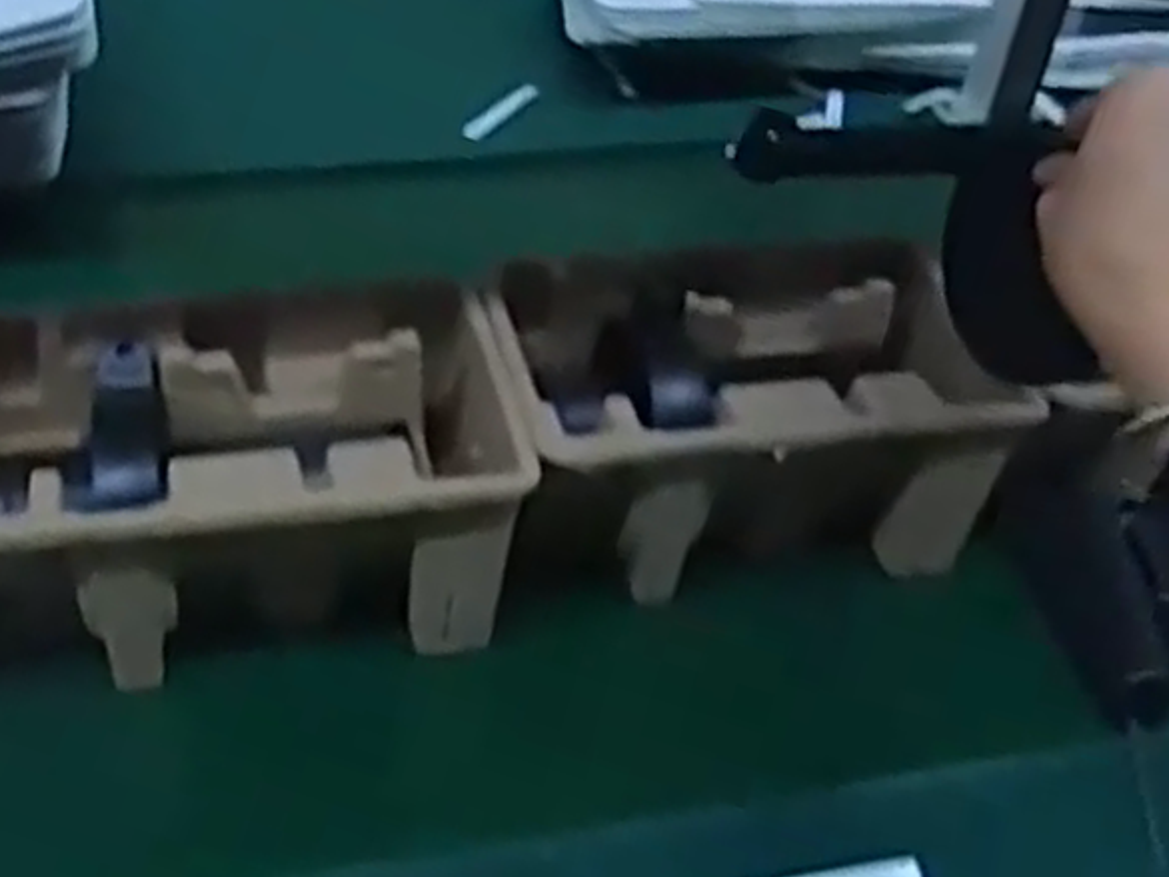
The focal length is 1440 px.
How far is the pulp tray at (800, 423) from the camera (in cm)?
66.6
